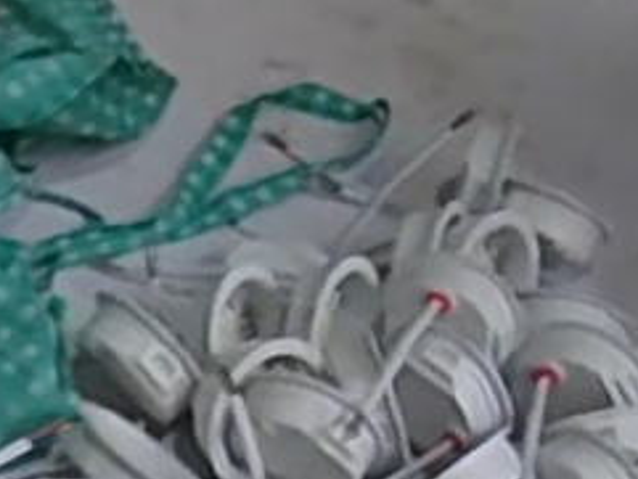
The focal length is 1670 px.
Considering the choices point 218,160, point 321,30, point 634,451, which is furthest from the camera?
point 321,30

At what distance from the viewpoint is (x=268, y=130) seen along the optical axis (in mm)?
979

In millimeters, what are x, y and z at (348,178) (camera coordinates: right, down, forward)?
(16, -34, 953)

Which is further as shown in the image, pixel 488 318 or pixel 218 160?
pixel 218 160

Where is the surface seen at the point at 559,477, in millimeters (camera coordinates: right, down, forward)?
(107, 107, 758)

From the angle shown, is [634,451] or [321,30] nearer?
[634,451]

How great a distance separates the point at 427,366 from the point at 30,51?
0.812 feet

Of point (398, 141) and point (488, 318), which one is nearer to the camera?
point (488, 318)

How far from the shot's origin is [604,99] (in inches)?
41.51

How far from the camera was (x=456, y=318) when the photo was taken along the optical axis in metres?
0.803

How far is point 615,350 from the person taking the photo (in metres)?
0.810

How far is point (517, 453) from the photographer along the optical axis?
76.8 cm

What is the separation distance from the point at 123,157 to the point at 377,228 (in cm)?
15.9

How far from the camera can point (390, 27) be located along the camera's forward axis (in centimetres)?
106.8

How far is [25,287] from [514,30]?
41.3cm

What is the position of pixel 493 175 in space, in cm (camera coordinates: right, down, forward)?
(9.1, -3.3, 88.8)

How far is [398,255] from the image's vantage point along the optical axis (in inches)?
33.18

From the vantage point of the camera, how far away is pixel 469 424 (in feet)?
2.571

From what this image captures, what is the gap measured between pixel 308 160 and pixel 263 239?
0.282 ft

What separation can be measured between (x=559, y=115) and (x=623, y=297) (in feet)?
0.465

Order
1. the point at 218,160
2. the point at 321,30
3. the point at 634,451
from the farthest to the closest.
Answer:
1. the point at 321,30
2. the point at 218,160
3. the point at 634,451

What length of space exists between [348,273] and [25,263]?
0.163 m

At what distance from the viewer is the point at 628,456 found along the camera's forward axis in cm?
75.9
